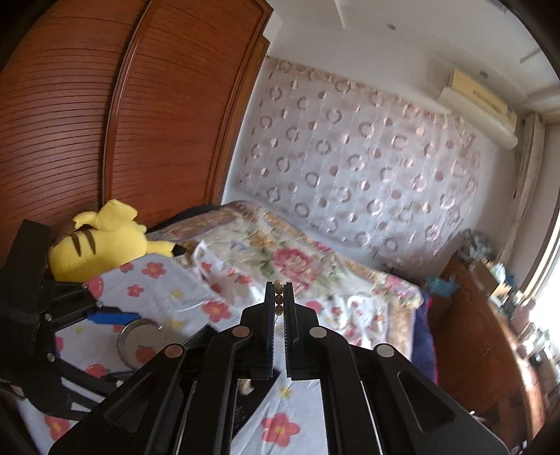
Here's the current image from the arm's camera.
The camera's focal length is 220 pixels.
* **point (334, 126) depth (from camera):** 1.7 meters
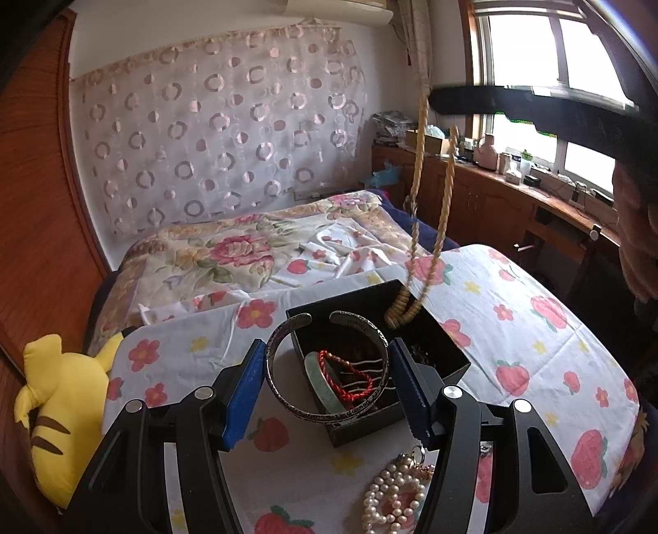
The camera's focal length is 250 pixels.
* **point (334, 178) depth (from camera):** 2.1 meters
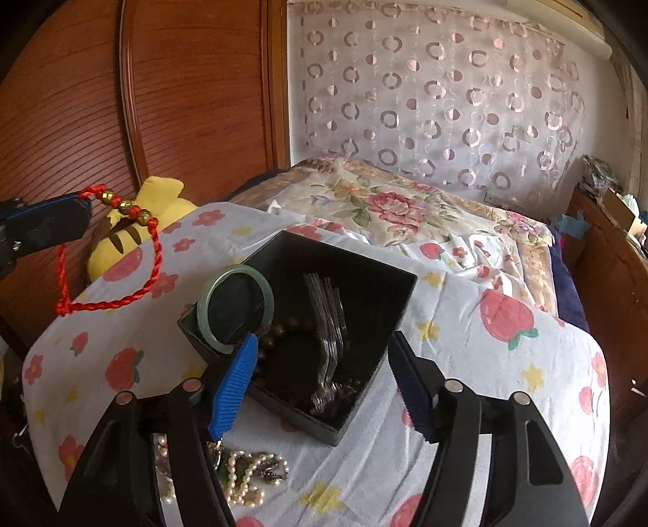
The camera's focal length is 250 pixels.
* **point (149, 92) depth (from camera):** 0.5 meters
